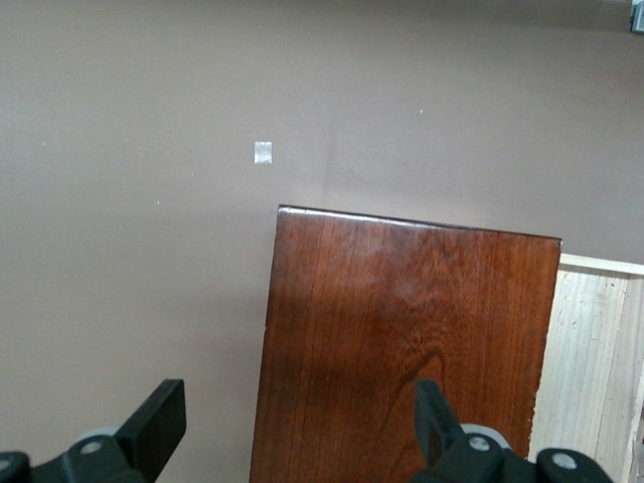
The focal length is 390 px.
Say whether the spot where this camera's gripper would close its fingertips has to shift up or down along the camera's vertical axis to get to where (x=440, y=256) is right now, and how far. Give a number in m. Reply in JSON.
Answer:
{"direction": "up", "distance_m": 0.053}

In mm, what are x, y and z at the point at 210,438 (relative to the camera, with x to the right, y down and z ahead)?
(-169, 285, 573)

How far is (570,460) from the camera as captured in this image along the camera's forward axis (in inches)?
3.71

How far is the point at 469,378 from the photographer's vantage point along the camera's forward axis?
1.159ft

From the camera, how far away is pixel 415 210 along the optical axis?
55.4 cm

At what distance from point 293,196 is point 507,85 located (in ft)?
1.114

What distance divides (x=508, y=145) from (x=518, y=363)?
0.328 meters

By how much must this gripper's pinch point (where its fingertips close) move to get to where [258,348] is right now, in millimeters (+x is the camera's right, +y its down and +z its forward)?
(-87, 87, 401)

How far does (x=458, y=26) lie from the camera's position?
53.8 cm

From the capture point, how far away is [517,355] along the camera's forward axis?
0.352 m

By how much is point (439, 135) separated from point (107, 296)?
0.529m

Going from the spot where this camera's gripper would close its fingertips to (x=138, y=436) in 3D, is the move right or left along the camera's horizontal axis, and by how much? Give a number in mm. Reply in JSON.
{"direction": "left", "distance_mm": 45}

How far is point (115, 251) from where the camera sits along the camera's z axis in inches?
22.00

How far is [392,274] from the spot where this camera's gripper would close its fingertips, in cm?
20.0

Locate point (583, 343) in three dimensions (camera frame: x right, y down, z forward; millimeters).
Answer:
(298, 113, 446)

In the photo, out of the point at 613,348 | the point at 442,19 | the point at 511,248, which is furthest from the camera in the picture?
the point at 442,19

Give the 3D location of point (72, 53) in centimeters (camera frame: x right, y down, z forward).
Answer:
(-35.4, -27.0, 54.3)

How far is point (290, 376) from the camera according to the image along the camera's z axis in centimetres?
35.4

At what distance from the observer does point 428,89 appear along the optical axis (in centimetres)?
54.4

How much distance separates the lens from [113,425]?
1.875 ft

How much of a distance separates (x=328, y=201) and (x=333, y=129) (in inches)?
4.01

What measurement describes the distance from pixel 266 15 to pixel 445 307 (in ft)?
1.514

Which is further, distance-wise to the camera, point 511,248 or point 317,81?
point 317,81

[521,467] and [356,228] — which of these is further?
[356,228]

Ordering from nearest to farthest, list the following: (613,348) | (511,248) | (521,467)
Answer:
(521,467)
(511,248)
(613,348)

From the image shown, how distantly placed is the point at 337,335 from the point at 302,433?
0.097 metres

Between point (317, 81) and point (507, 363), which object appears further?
point (317, 81)
